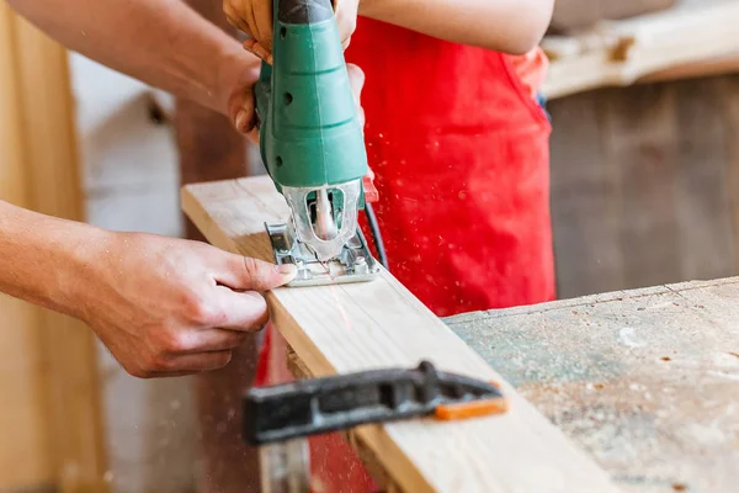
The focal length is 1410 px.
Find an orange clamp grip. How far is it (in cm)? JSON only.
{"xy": [472, 408], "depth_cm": 73.3}
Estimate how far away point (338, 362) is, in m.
0.789
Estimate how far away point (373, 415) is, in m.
0.720
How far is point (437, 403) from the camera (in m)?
0.732
